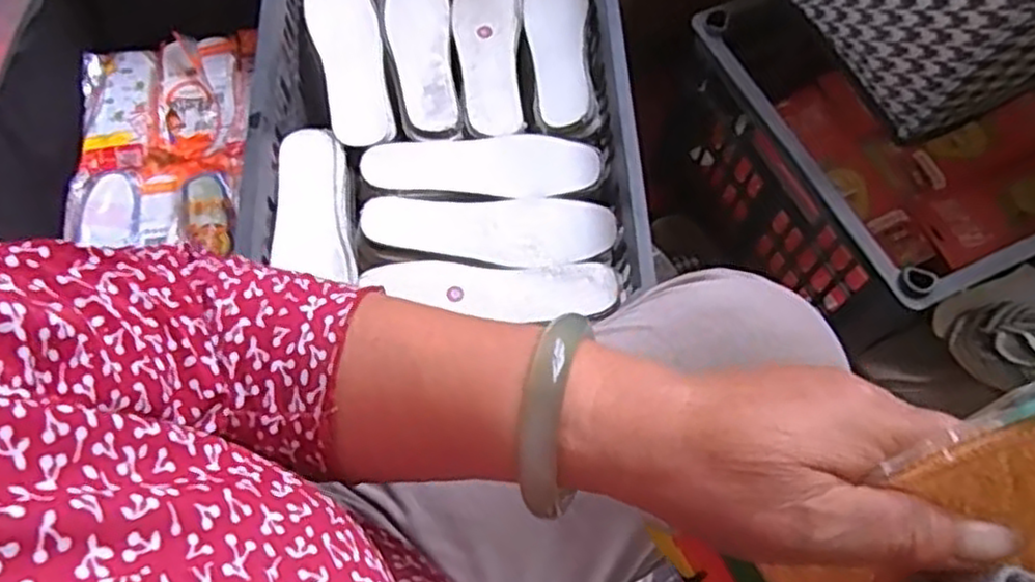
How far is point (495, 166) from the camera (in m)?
0.726
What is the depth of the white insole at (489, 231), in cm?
69.8
